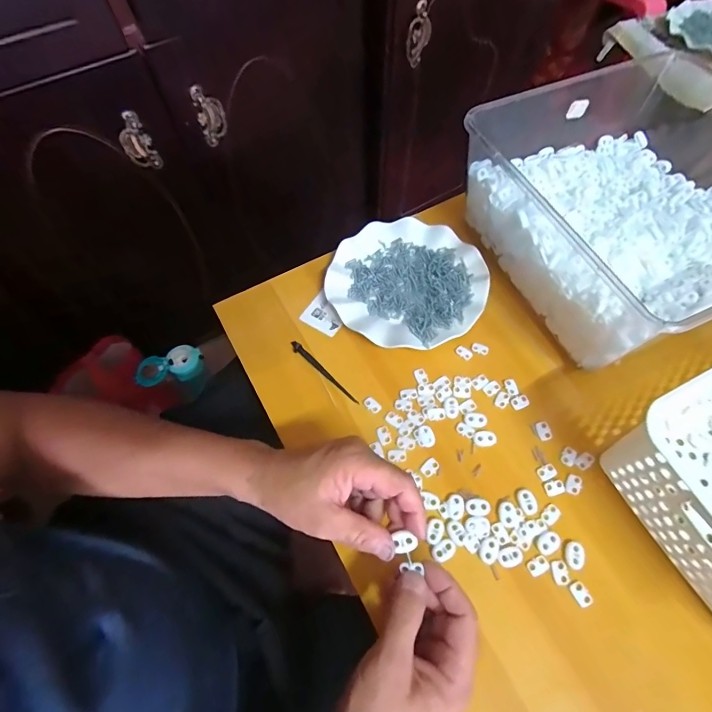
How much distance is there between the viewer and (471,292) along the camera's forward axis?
0.480 metres

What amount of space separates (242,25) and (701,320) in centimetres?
65.1

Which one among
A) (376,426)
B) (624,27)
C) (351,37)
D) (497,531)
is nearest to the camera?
(497,531)

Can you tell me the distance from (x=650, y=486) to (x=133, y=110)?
0.737 m

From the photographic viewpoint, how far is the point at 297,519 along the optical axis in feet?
1.001

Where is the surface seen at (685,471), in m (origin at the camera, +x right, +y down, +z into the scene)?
(0.316, 0.110, 0.394)

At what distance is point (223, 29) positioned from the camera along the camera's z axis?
1.823 feet

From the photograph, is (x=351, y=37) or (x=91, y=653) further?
(x=351, y=37)

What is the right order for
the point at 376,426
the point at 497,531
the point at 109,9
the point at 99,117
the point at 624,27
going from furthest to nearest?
the point at 624,27 > the point at 99,117 > the point at 109,9 > the point at 376,426 > the point at 497,531

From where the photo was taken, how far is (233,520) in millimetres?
471

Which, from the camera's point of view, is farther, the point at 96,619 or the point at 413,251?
the point at 413,251

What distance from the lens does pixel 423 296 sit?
0.490 metres

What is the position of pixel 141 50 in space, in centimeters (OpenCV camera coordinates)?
(-26.9, -38.3, 51.4)

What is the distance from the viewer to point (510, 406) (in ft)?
1.412

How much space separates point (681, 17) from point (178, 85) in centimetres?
89.2

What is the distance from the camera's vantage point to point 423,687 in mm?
265

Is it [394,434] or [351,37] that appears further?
[351,37]

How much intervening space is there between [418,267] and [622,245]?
8.77 inches

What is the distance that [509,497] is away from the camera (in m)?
0.388

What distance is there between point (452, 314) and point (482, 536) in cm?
23.0

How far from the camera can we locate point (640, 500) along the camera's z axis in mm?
354

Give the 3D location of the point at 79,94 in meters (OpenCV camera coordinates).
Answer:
(-0.344, -0.325, 0.511)

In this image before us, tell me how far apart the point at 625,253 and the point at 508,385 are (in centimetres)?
19.2
